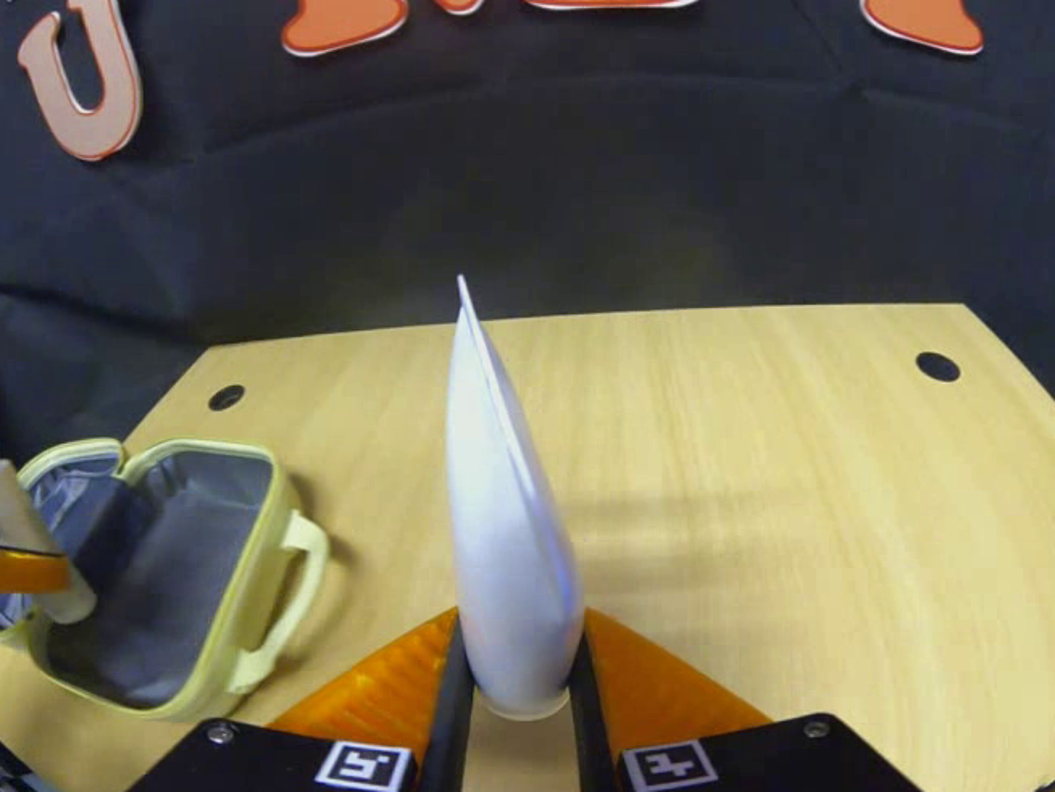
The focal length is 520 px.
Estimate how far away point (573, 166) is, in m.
0.43
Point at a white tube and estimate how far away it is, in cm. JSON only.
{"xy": [499, 520], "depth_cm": 10.2}
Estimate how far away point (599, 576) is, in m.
0.34
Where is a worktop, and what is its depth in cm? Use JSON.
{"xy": [797, 520], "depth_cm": 33.7}
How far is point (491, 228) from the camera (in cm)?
50.0
